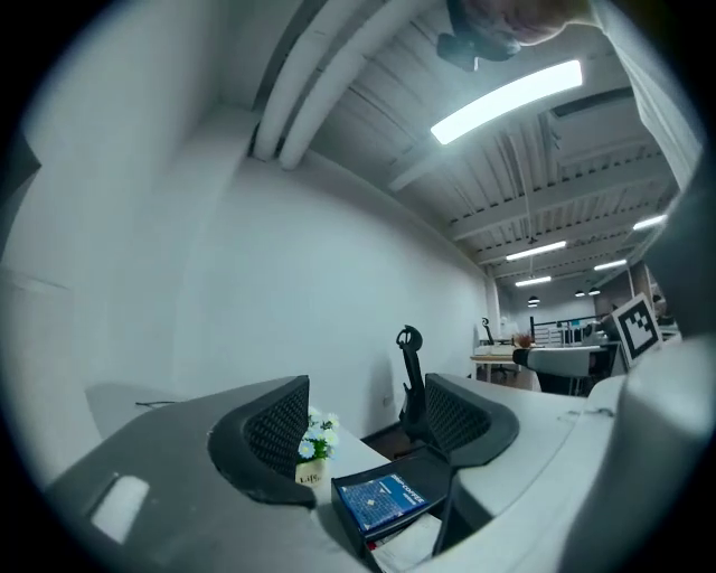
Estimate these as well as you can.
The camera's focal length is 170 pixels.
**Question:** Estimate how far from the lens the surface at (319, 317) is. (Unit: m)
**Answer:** 1.179 meters

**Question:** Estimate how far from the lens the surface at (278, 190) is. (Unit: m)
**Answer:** 1.123 meters

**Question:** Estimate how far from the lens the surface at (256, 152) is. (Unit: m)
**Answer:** 0.998 meters

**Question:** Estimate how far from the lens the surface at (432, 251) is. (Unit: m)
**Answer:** 2.287 meters

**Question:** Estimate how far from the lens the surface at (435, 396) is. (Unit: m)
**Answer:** 0.079 meters

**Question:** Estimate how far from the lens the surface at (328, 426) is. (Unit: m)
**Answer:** 0.299 meters

